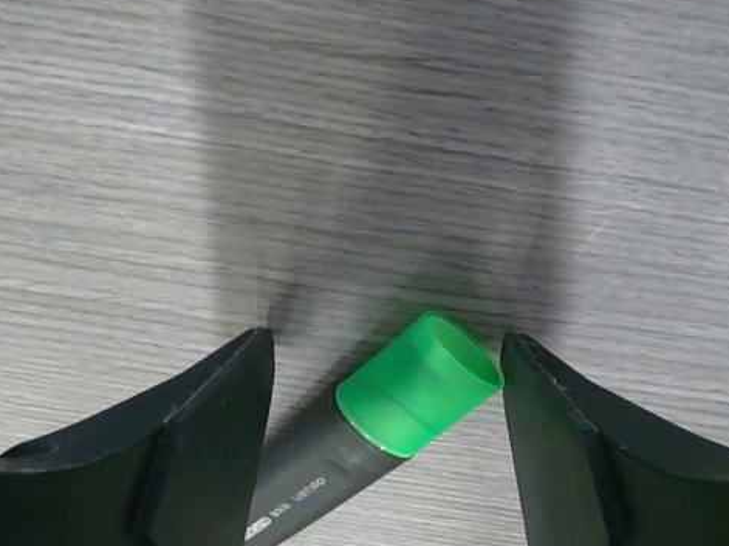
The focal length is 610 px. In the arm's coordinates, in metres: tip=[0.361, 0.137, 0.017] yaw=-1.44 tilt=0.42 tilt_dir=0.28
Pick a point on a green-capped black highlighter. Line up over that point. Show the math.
Green-capped black highlighter: at (417, 384)
Going straight down, the gripper lands at: (384, 346)
Gap right in the picture ≈ 0.009 m
Gap up in the picture ≈ -0.002 m
Picture right, in the arm's axes = (cos(yaw), sin(yaw)) = (cos(-1.44), sin(-1.44)) = (0.130, -0.991)
Picture up, in the arm's axes = (-sin(yaw), cos(yaw)) = (0.991, 0.130)
Move = gap right * picture right + gap up * picture up = 0.009 * (0.130, -0.991) + (-0.002) * (0.991, 0.130) = (-0.001, -0.009) m
Goal = tip + move = (0.361, 0.137) + (-0.001, -0.009) = (0.360, 0.128) m
Distance to move = sqrt((-0.001)^2 + (-0.009)^2) = 0.009 m
Lined up already (within 0.02 m)? 0.009 < 0.02, so yes
